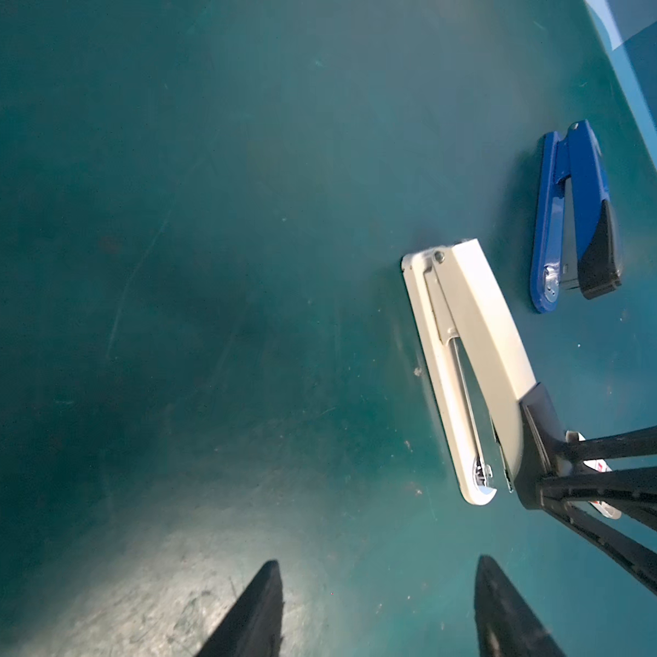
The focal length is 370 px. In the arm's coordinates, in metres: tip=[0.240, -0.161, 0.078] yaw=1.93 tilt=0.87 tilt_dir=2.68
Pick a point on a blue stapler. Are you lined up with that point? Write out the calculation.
Blue stapler: at (577, 240)
Spot straight below the gripper: (259, 509)
Gap right in the image ≈ 0.225 m
Gap up in the image ≈ 0.148 m
Image right, in the arm's axes = (cos(yaw), sin(yaw)) = (cos(1.93), sin(1.93)) = (-0.352, 0.936)
Image up, in the arm's axes = (-sin(yaw), cos(yaw)) = (-0.936, -0.352)
Move = gap right × image right + gap up × image up = 0.225 × (-0.352, 0.936) + 0.148 × (-0.936, -0.352) = (-0.218, 0.159) m
New position = tip + move = (0.240, -0.161) + (-0.218, 0.159) = (0.022, -0.002) m
Distance to move = √((-0.218)² + 0.159²) = 0.270 m
Lined up (within 0.02 m)? 0.270 ≥ 0.02, so no
